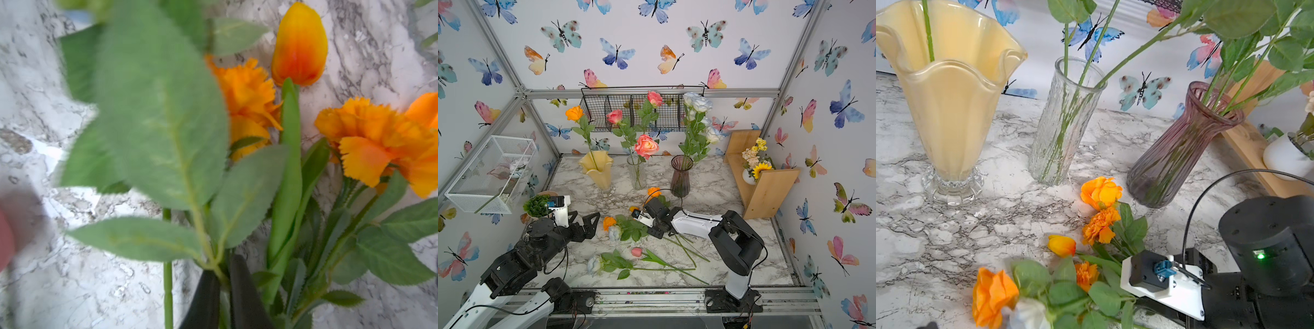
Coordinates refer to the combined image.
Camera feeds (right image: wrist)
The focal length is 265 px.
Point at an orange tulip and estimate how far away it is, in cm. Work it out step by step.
Pixel: (1060, 245)
Endpoints: (1047, 244), (1075, 249)
Span in the image = sqrt((1075 - 1047)^2 + (249 - 244)^2) = 28 px
Physical span ≈ 4.2 cm
Distance from the camera = focal length * physical span / span in the image = 265 * 4.2 / 28 = 39.8 cm
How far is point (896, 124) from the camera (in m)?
0.459
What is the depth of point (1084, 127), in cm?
41.0
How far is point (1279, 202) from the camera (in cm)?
21.1
